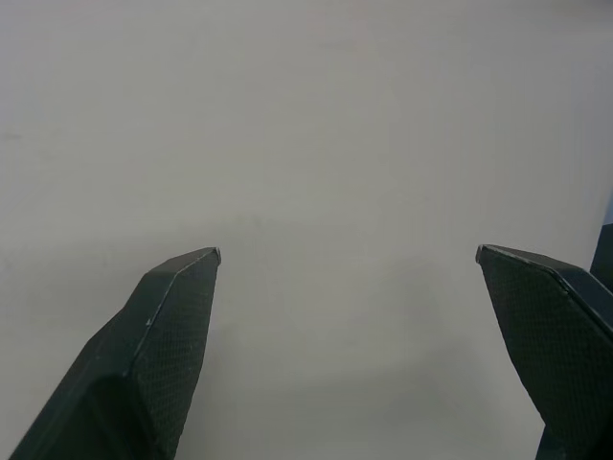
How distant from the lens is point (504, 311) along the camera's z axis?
0.087 meters

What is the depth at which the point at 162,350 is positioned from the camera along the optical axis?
0.211 ft

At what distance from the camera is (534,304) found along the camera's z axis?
0.248ft

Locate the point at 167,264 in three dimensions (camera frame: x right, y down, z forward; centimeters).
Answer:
(-2.9, 0.7, 7.9)

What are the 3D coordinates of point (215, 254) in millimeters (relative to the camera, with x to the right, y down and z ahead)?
(-23, 6, 96)

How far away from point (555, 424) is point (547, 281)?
26 mm

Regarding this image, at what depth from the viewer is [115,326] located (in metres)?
0.062

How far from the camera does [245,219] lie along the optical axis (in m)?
0.135

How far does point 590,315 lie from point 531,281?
1.6 cm

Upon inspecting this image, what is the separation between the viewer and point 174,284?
0.071m

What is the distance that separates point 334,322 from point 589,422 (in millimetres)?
62

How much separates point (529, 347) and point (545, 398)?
0.033ft

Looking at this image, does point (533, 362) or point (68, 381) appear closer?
point (68, 381)

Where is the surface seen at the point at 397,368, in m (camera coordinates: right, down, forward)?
(0.024, 0.036, 0.098)

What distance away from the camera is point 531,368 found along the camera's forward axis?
0.253 feet

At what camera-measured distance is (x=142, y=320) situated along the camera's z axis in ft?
0.205

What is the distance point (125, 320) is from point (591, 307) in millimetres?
78

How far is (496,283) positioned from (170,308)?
0.243ft

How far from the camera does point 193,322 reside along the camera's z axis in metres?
0.079
